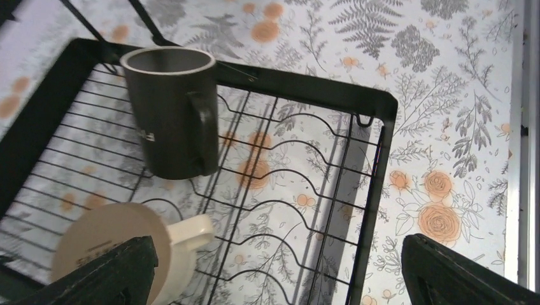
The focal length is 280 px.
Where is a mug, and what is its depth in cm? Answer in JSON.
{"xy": [179, 109], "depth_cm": 23.9}
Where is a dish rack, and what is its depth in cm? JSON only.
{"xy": [362, 104], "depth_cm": 29.2}
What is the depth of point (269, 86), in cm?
31.5
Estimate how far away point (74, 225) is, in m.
0.217
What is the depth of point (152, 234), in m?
0.210
